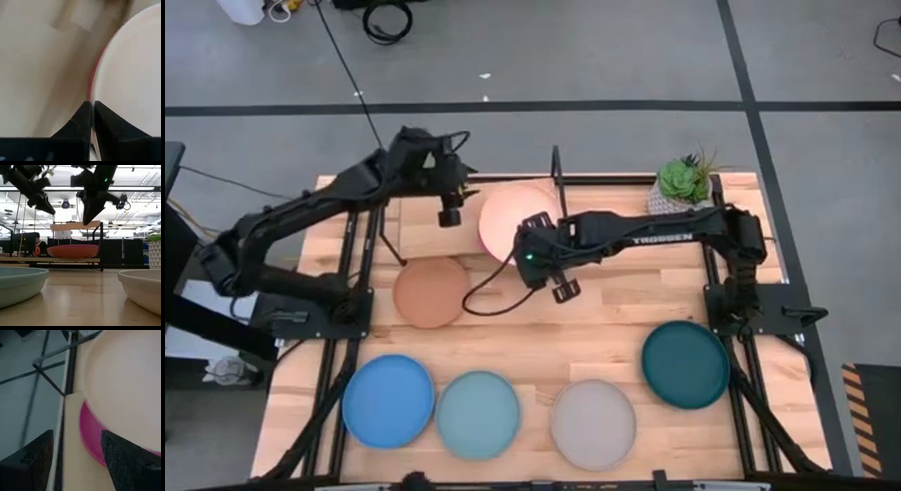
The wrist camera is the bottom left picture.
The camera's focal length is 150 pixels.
### Gripper aimed at the magenta plate at pixel (90,439), within 5 cm?
No.

### Compute the distance along the gripper's forward axis from the finger tips to the magenta plate at pixel (90,439). Answer in centimetres. Reply in plain English.
Looking down the gripper's axis, the fingertips are behind the magenta plate at pixel (90,439) by 15.8 cm.

